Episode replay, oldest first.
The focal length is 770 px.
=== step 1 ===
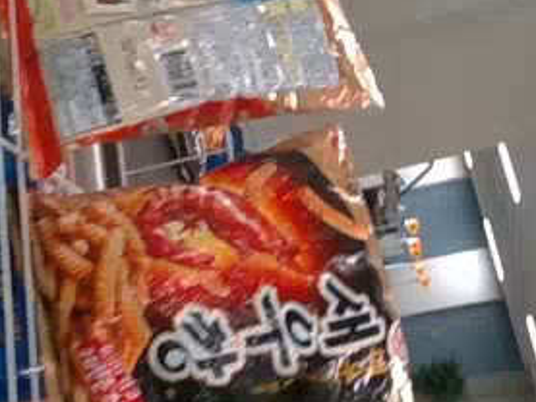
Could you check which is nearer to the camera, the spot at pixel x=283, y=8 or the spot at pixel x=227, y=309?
spot at pixel x=227, y=309
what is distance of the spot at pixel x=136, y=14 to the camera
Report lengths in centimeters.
44.2
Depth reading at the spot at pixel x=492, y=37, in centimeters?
181.1
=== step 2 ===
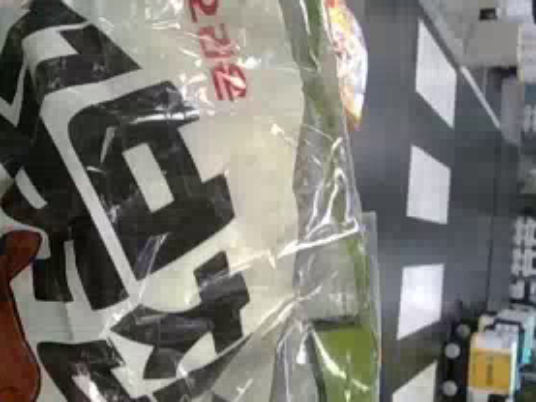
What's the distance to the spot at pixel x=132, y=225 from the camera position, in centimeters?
14.4
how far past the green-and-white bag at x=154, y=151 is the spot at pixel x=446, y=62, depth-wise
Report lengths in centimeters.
643.0
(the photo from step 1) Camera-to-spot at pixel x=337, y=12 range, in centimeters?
48.6
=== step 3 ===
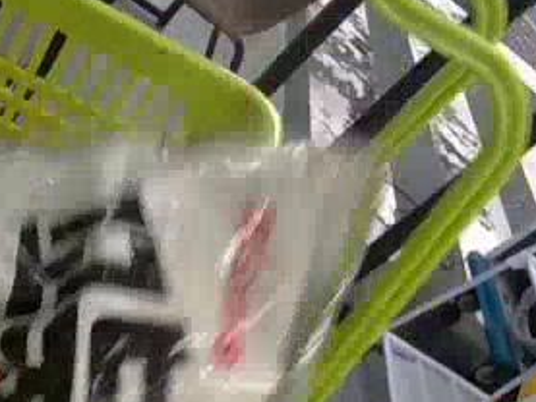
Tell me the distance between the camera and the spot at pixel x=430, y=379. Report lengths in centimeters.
197.6
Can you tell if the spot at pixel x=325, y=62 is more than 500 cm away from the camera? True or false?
False
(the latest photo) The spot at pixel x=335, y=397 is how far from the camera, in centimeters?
182.6
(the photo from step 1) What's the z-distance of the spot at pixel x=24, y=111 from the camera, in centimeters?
42.7
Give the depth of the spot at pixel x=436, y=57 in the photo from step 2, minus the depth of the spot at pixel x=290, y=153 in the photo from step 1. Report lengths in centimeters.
575.1
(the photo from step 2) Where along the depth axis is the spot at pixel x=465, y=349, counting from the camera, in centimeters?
736.3
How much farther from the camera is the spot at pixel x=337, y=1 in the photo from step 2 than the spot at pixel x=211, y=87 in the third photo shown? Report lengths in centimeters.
75.8
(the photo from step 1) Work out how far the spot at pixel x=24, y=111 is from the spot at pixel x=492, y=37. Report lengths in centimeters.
155.8
